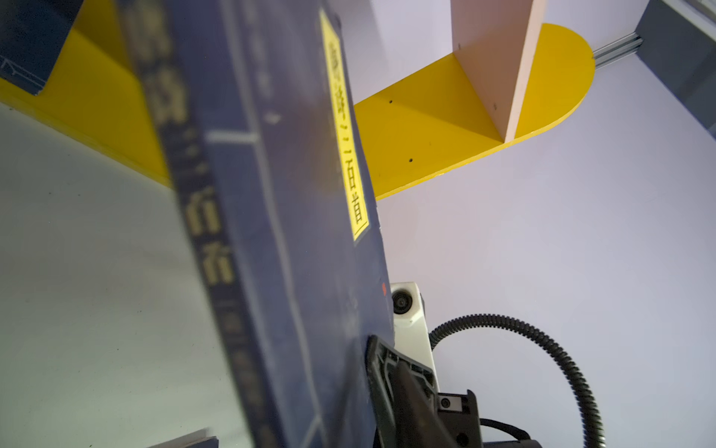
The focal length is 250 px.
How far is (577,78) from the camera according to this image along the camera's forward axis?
330mm

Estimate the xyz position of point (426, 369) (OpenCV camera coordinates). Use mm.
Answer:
(46, 85, 163)

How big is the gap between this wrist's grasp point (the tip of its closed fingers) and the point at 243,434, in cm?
29.3

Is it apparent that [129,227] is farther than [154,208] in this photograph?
No

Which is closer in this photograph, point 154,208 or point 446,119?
point 154,208

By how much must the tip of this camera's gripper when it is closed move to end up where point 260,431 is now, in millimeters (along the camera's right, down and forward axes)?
(-23, -6, -36)

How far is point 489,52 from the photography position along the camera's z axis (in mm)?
291

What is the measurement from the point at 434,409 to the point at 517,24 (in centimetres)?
29.3

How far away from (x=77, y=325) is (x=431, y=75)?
0.53m

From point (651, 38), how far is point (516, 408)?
92.0 cm

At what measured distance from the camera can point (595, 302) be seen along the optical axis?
57.8cm

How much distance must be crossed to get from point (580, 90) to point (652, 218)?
492mm

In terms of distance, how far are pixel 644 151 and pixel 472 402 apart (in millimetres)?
821

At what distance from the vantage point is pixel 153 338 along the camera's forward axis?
236 mm

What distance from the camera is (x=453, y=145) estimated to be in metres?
0.37

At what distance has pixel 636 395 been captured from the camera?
0.52 meters

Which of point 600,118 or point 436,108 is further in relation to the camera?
point 600,118

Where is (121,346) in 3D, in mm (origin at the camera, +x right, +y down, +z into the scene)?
(-199, 93, 213)

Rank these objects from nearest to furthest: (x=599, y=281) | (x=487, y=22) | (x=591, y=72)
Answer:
(x=487, y=22) < (x=591, y=72) < (x=599, y=281)

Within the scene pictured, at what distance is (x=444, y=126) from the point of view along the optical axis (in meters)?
0.39

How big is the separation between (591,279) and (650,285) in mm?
102

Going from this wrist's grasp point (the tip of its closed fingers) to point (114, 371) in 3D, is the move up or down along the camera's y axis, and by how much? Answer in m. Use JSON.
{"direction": "down", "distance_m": 0.058}

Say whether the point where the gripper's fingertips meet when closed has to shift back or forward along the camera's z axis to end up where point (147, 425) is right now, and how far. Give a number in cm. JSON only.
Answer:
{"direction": "forward", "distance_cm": 11.8}

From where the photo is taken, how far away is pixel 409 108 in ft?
1.42

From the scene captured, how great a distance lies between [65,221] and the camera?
0.668 ft

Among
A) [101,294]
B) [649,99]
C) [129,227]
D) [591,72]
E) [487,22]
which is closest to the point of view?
[101,294]

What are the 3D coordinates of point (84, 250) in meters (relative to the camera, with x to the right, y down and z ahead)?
(-0.226, 0.017, 0.209)
